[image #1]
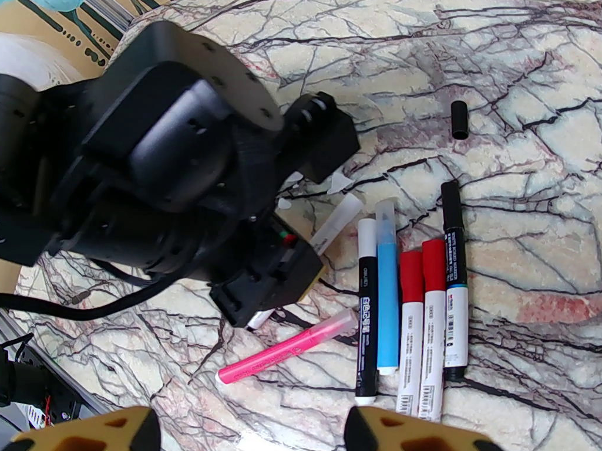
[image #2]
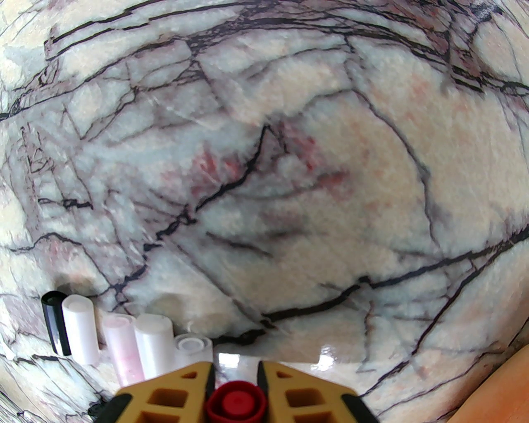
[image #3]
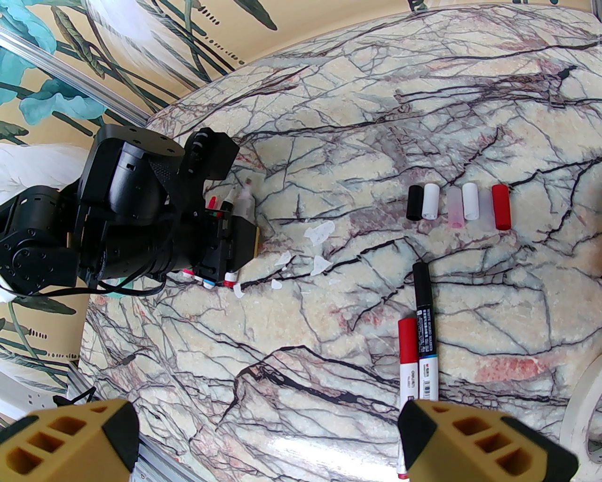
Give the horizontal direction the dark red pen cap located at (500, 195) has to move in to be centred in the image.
Left
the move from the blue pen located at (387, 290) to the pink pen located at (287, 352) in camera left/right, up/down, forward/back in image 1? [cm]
7.0 cm to the left, then 5.4 cm down, then 2.6 cm forward
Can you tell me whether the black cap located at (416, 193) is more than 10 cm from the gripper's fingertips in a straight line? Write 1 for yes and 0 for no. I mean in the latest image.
1
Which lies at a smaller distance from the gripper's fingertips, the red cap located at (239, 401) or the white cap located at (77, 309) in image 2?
The red cap
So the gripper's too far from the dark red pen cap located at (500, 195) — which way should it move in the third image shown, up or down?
Up
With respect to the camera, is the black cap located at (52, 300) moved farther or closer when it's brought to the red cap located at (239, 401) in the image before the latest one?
Closer
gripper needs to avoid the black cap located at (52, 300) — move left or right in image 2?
Right
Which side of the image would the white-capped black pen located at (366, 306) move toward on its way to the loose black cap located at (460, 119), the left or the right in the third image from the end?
Right
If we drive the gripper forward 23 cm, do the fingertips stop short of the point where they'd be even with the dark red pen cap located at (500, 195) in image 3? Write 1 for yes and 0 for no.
0
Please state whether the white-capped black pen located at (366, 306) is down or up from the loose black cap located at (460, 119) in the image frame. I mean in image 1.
Down
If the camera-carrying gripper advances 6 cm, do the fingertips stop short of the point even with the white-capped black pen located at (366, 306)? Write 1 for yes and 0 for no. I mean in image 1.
1
